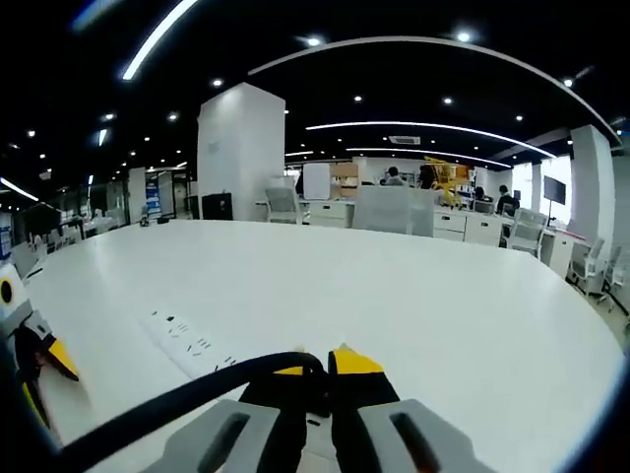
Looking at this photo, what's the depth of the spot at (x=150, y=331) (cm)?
16.7
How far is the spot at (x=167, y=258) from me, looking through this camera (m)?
0.409
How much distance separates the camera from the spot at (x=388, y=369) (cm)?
14.4
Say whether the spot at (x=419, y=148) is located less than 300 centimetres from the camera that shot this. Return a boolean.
False
